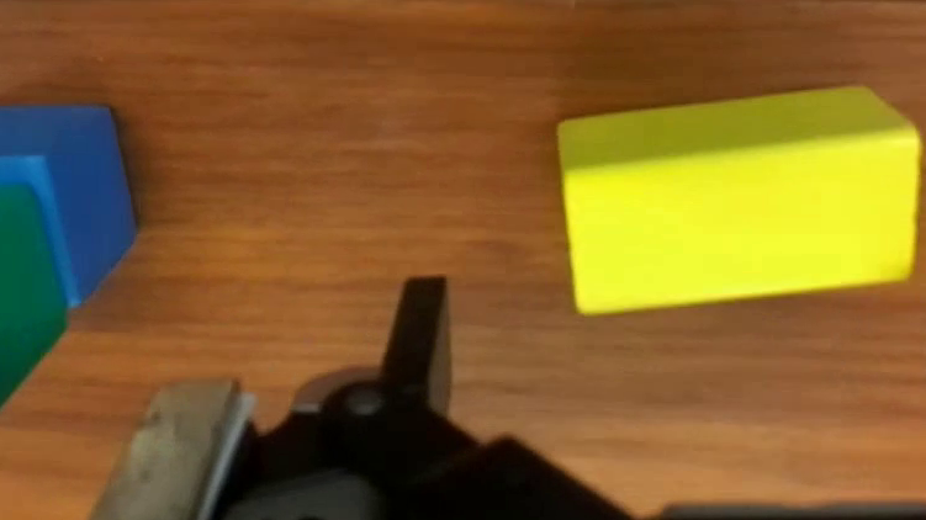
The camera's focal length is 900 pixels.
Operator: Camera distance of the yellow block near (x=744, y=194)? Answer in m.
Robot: 0.155 meters
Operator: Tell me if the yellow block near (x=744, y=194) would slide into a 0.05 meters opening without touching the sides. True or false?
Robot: true
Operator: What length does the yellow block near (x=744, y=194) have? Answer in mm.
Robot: 61 millimeters
